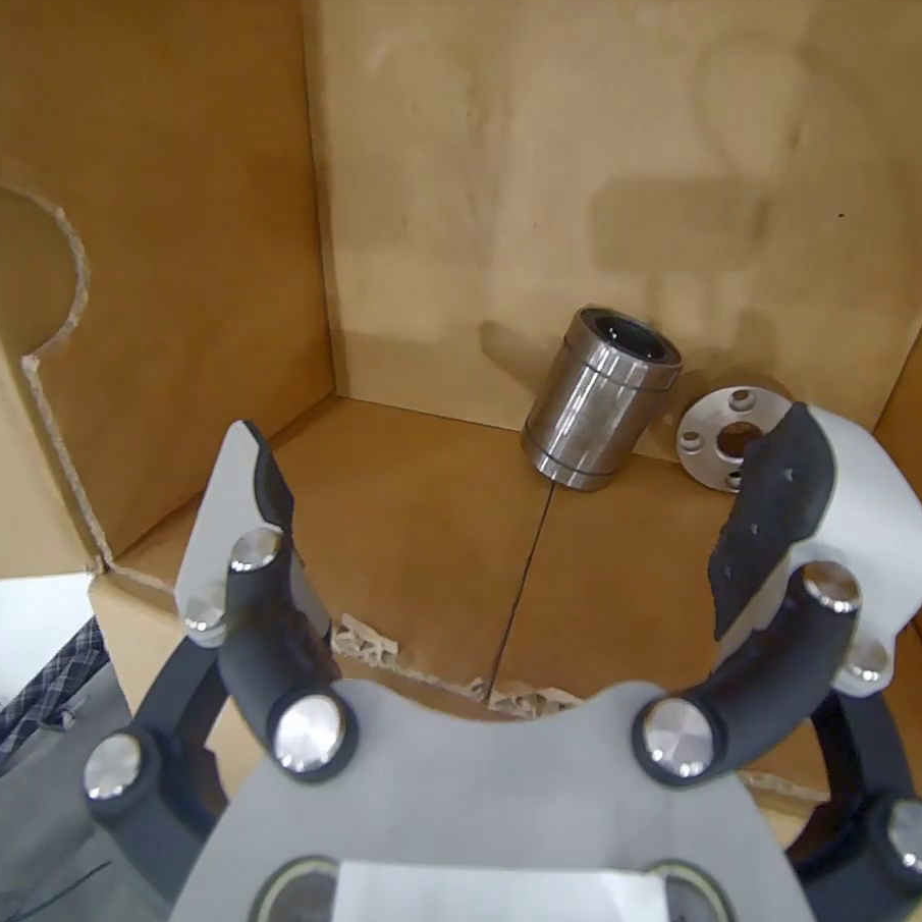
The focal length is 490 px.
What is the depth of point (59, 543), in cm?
16.1
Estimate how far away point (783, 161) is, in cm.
18.6
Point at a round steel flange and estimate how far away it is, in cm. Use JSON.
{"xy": [728, 433], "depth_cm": 23.0}
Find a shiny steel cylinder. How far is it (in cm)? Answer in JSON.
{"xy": [602, 399], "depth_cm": 20.6}
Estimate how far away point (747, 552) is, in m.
0.089
